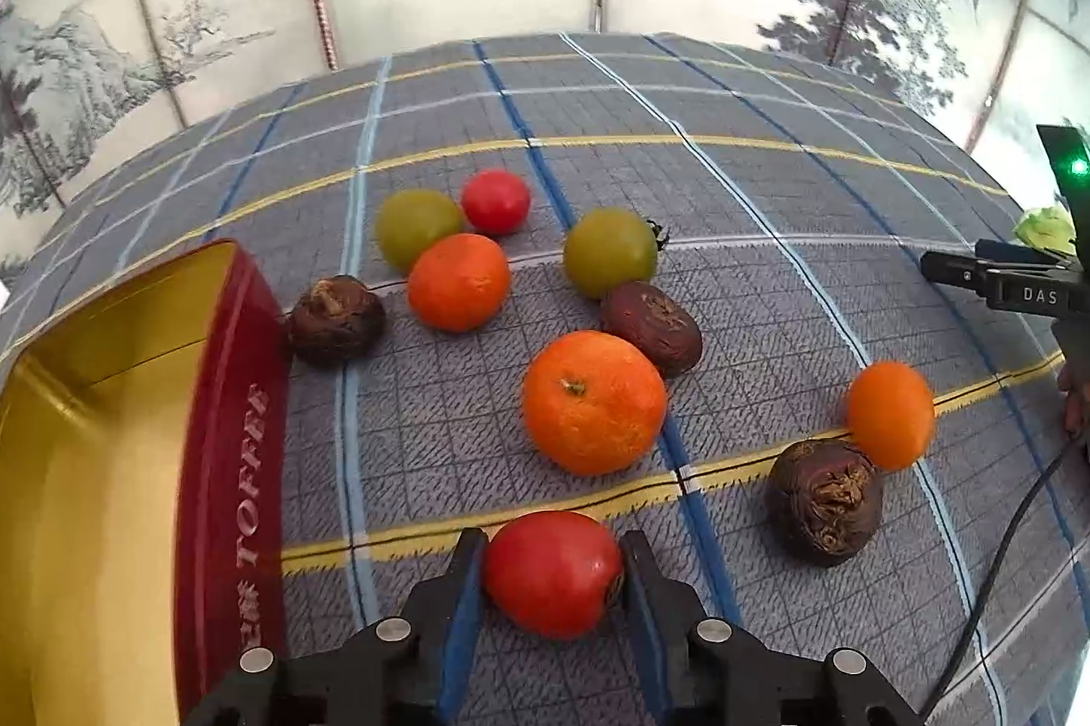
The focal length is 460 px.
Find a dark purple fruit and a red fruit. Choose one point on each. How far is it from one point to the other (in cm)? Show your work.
Dark purple fruit: at (822, 487), depth ≈ 11.2 cm
Red fruit: at (550, 569), depth ≈ 9.9 cm
Offset across the image ≈ 7.7 cm
Depth offset = 11.2 - 9.9 = 1.3 cm
Straight-line distance = √(offset across the image² + depth offset²) = √(7.7² + 1.3²) = 7.8 cm
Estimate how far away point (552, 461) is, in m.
0.142
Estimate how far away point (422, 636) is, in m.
0.075
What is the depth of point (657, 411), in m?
0.123
